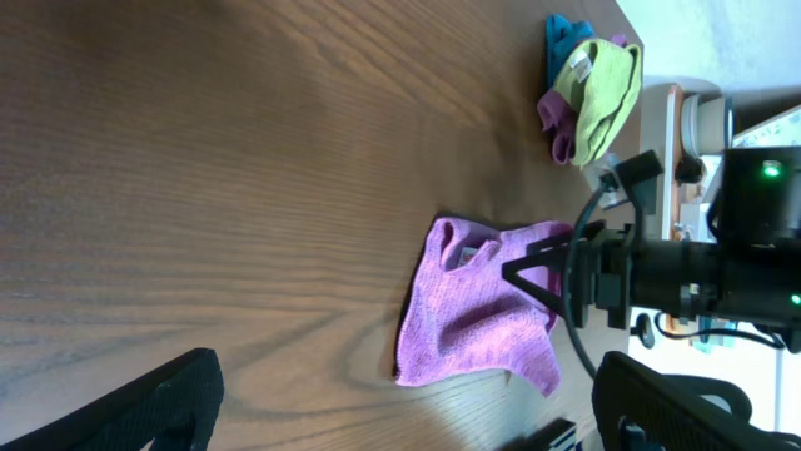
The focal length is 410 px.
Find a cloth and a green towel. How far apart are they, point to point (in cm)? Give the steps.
Cloth: at (477, 326), depth ≈ 41.9 cm
Green towel: at (598, 92), depth ≈ 52.1 cm
Difference across the image ≈ 32.7 cm
Depth difference = 52.1 - 41.9 = 10.2 cm
Straight-line distance = √(difference across the image² + depth difference²) = √(32.7² + 10.2²) = 34.3 cm
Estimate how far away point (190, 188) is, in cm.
22.6
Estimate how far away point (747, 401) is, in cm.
153.2
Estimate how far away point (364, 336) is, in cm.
32.7
